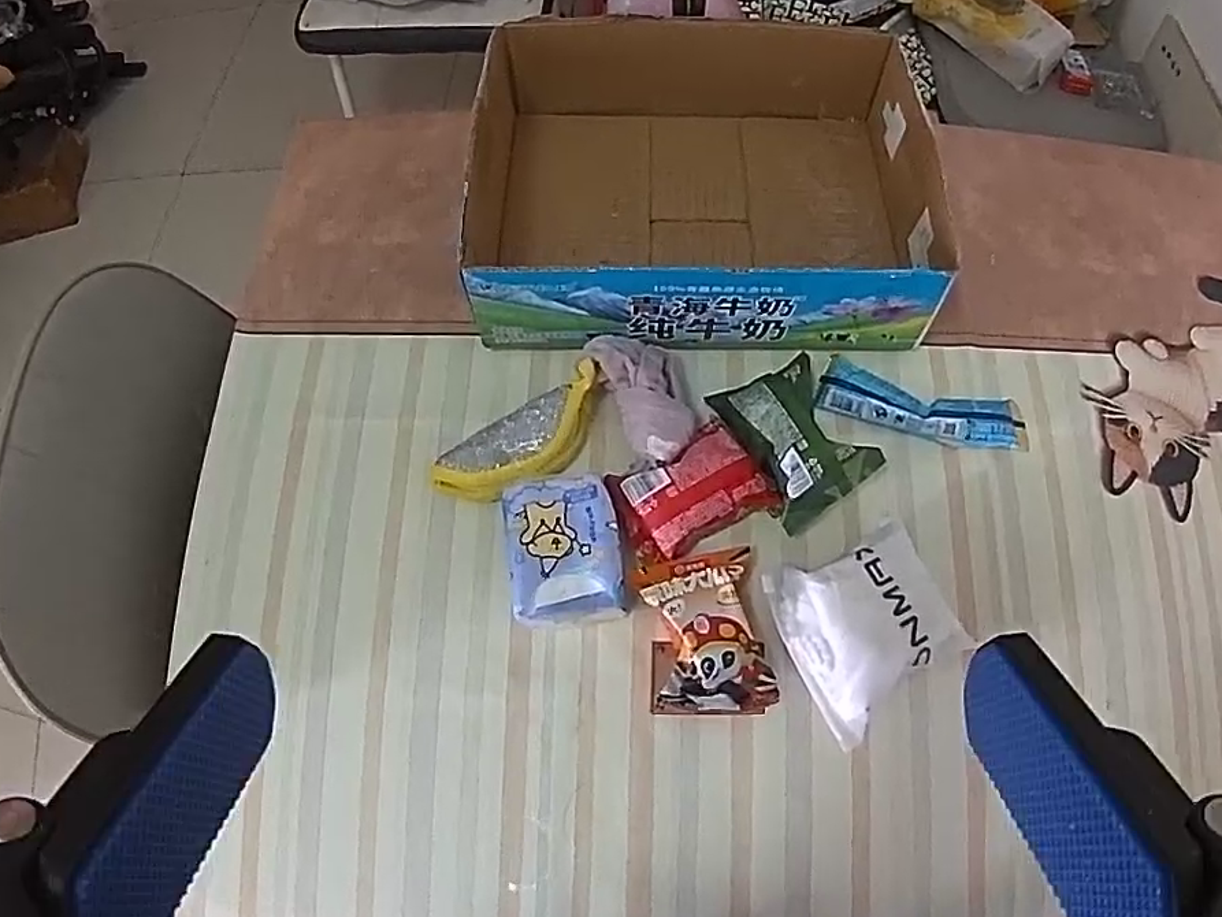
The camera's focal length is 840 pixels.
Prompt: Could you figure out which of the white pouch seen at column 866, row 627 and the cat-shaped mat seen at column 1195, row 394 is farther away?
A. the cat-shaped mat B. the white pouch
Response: A

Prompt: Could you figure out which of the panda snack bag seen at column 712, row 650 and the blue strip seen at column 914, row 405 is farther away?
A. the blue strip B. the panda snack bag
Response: A

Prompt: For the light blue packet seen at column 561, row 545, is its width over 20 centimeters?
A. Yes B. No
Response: B

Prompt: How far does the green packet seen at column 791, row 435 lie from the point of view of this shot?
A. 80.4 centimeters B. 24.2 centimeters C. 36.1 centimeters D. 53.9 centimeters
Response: D

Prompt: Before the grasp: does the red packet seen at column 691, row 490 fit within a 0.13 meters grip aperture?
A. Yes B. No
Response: A

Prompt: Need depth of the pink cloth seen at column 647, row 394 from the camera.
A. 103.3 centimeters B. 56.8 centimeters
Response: B

